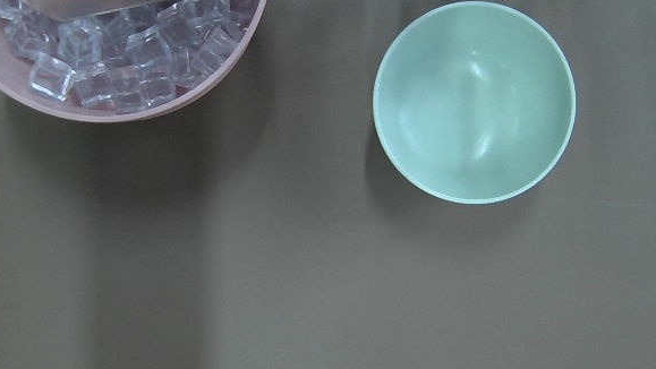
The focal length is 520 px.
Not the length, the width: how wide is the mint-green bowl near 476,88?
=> around 13.5 cm
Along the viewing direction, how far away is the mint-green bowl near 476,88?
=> around 40.0 cm
